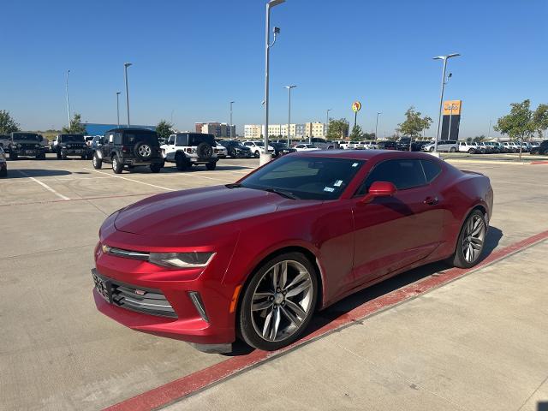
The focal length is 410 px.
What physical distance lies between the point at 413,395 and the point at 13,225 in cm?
694

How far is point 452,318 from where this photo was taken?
11.5ft

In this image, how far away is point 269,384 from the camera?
2578mm

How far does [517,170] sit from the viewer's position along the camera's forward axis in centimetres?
2230

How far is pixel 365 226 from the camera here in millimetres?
3441

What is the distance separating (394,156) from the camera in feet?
13.7

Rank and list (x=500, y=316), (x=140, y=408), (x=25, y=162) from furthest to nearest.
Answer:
(x=25, y=162)
(x=500, y=316)
(x=140, y=408)

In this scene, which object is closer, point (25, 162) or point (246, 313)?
point (246, 313)

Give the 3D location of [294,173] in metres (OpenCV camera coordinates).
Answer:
(0.21, -0.32, 4.11)

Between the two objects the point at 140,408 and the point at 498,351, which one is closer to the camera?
the point at 140,408

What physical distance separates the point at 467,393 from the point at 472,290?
1860 mm

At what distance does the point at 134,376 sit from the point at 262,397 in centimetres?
89

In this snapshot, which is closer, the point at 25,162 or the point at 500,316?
the point at 500,316

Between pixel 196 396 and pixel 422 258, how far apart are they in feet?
8.86

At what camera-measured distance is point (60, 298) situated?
12.8ft

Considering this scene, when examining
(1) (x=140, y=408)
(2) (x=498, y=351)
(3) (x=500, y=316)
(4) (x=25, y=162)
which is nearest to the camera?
(1) (x=140, y=408)

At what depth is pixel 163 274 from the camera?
259 cm

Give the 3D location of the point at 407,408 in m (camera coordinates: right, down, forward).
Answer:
(0.77, 1.18, 2.36)

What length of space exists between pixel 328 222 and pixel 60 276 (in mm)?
3125

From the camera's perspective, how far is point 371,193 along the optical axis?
3.50 m

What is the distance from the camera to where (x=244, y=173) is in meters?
18.7

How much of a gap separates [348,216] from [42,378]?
2442 mm

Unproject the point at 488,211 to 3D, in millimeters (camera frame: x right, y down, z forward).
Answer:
(2740, 82, 5215)
